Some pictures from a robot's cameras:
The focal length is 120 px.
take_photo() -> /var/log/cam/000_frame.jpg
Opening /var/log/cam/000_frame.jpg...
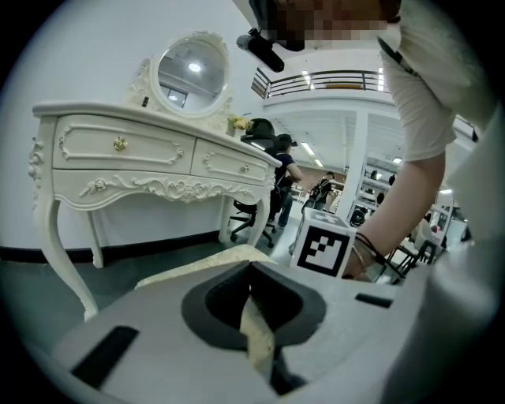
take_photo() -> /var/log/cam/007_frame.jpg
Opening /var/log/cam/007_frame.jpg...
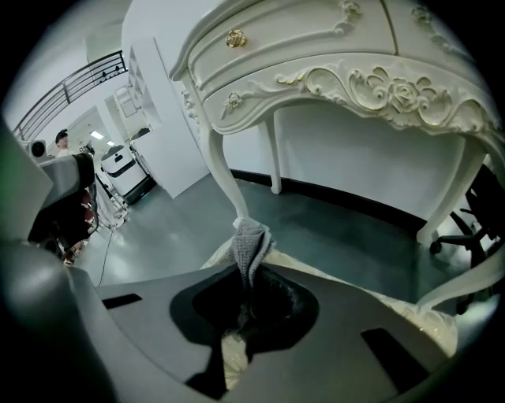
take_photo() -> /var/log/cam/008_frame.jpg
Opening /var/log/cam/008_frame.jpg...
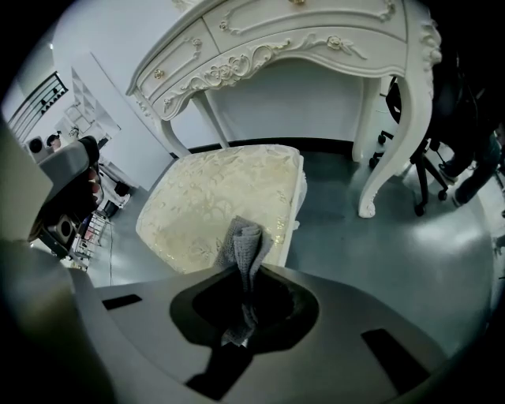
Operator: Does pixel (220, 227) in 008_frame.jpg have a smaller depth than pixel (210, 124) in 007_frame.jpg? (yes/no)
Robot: yes
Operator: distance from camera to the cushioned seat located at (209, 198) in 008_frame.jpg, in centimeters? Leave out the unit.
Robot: 17.1
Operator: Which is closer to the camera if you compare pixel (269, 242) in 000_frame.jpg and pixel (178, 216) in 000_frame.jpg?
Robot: pixel (178, 216) in 000_frame.jpg
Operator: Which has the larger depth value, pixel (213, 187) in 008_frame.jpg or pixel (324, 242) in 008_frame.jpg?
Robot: pixel (324, 242) in 008_frame.jpg
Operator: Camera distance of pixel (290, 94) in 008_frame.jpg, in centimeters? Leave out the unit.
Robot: 49.1
